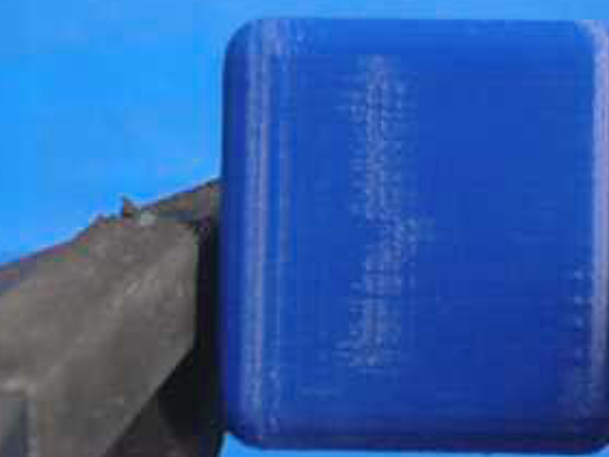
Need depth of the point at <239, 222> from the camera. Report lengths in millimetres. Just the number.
132
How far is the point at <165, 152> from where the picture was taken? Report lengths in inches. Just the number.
16.4
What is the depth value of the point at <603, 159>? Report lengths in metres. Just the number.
0.129
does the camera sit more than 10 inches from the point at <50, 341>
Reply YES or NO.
NO
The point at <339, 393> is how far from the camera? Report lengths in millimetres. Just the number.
130
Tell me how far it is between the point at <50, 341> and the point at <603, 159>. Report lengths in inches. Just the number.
2.2
